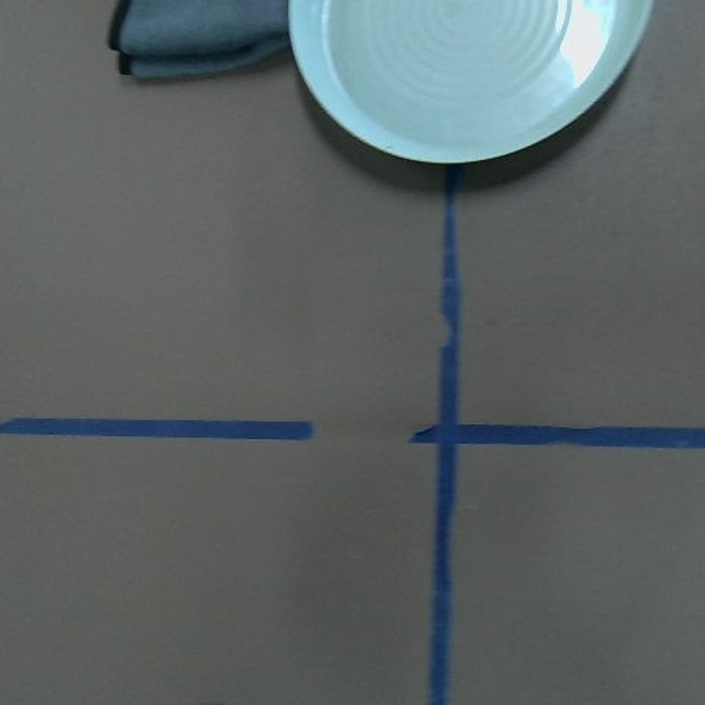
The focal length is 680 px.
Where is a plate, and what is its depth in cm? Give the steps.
Location: (442, 81)
Edge pixels: (306, 81), (613, 81)
Span in the image = 613 - 306 = 307 px
Real span ≈ 15.8 cm
Distance = focal length × real span / span in the image = 680 × 15.8 / 307 = 35.0 cm
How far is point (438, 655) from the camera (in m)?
0.344
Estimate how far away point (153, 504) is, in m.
0.381
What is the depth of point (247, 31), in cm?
37.4
